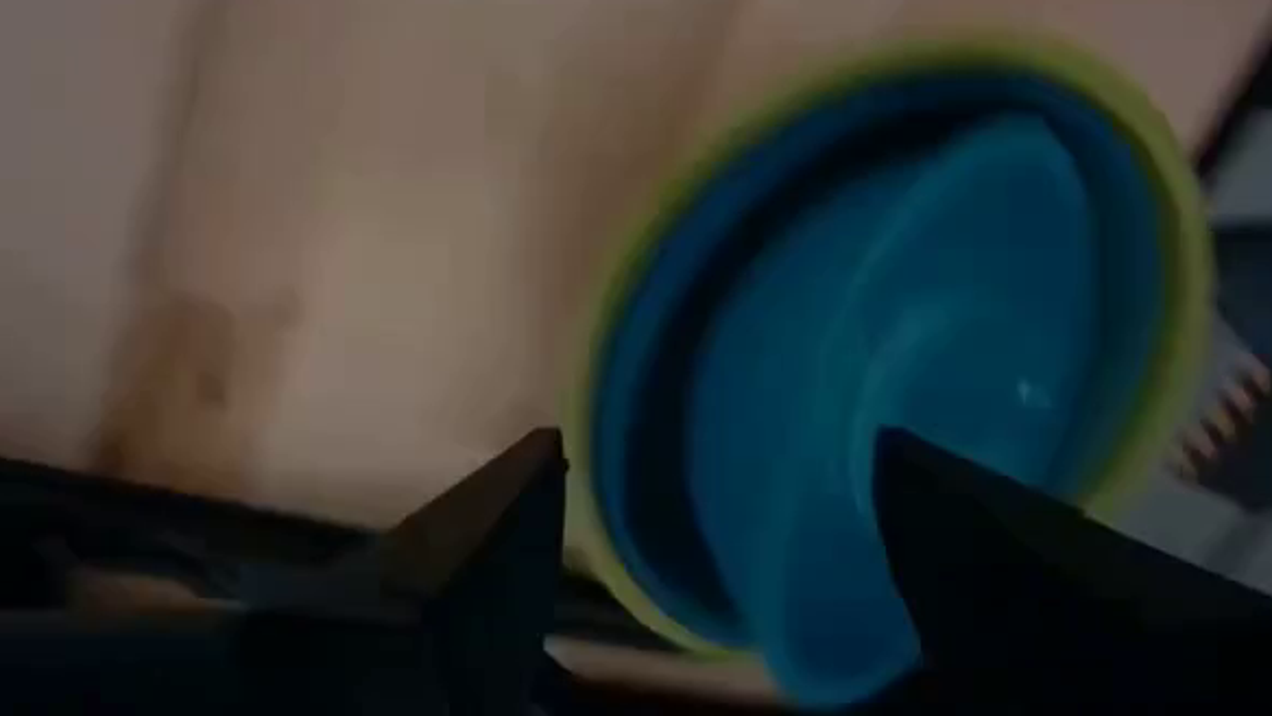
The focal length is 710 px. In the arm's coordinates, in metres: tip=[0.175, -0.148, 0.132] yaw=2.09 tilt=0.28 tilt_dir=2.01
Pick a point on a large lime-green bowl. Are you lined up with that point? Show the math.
Large lime-green bowl: pixel (1172, 263)
Spot straight below the gripper: (638, 326)
Error right in the image ≈ 0.149 m
Error up in the image ≈ 0.006 m
Image right, in the arm's axes = (cos(yaw), sin(yaw)) = (cos(2.09), sin(2.09)) = (-0.496, 0.868)
Image up, in the arm's axes = (-sin(yaw), cos(yaw)) = (-0.868, -0.496)
Move = error right × image right + error up × image up = 0.149 × (-0.496, 0.868) + 0.006 × (-0.868, -0.496) = (-0.079, 0.126) m
Target = tip + move = (0.175, -0.148) + (-0.079, 0.126) = (0.096, -0.022) m
Distance to move = √((-0.079)² + 0.126²) = 0.149 m
Lined up (within 0.02 m)? 0.149 ≥ 0.02, so no
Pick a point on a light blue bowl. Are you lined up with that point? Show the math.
Light blue bowl: pixel (664, 380)
Spot straight below the gripper: (638, 326)
Error right in the image ≈ 0.007 m
Error up in the image ≈ -0.016 m
Image right, in the arm's axes = (cos(yaw), sin(yaw)) = (cos(2.09), sin(2.09)) = (-0.496, 0.868)
Image up, in the arm's axes = (-sin(yaw), cos(yaw)) = (-0.868, -0.496)
Move = error right × image right + error up × image up = 0.007 × (-0.496, 0.868) + (-0.016) × (-0.868, -0.496) = (0.010, 0.014) m
Target = tip + move = (0.175, -0.148) + (0.010, 0.014) = (0.185, -0.134) m
Distance to move = √(0.010² + 0.014²) = 0.017 m
Lined up (within 0.02 m)? 0.017 < 0.02, so yes
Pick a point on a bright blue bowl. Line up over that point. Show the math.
Bright blue bowl: pixel (919, 391)
Spot straight below the gripper: (638, 326)
Error right in the image ≈ 0.077 m
Error up in the image ≈ -0.026 m
Image right, in the arm's axes = (cos(yaw), sin(yaw)) = (cos(2.09), sin(2.09)) = (-0.496, 0.868)
Image up, in the arm's axes = (-sin(yaw), cos(yaw)) = (-0.868, -0.496)
Move = error right × image right + error up × image up = 0.077 × (-0.496, 0.868) + (-0.026) × (-0.868, -0.496) = (-0.016, 0.080) m
Target = tip + move = (0.175, -0.148) + (-0.016, 0.080) = (0.159, -0.068) m
Distance to move = √((-0.016)² + 0.080²) = 0.082 m
Already lined up (within 0.02 m)? 0.082 ≥ 0.02, so no
